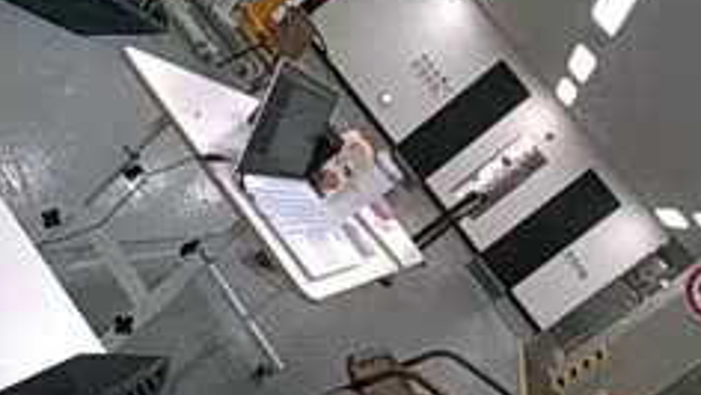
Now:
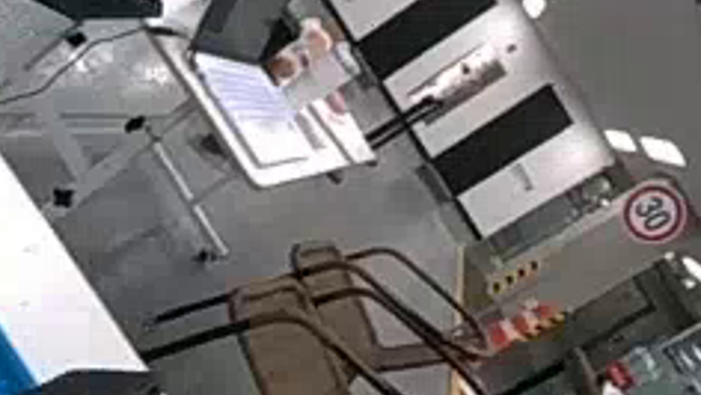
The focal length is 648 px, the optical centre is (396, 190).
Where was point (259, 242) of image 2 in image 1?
[315, 354]
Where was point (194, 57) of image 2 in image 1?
[243, 179]
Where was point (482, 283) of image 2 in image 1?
[546, 379]
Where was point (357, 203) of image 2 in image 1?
[410, 306]
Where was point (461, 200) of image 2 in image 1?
[515, 293]
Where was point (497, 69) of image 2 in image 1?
[538, 158]
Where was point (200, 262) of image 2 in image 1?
[257, 379]
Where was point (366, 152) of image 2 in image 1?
[415, 255]
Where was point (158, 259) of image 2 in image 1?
[216, 379]
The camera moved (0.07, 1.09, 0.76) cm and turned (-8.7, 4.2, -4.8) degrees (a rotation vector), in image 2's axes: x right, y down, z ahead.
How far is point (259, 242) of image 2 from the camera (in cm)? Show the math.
Same point in image 1: (315, 354)
Lens distortion: small
Corrected for the turn = (315, 354) rotated by (8.7, -4.2, 4.8) degrees = (260, 245)
Shift in y = 245 − 242 = 3 px, too small to triangulate
Depth ≈ 288.3 cm
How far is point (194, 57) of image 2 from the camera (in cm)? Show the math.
Same point in image 1: (243, 179)
Lens distortion: small
Corrected for the turn = (243, 179) rotated by (8.7, -4.2, 4.8) degrees = (195, 63)
Shift in y = 63 − 57 = 6 px, too small to triangulate
Depth ≈ 111.1 cm
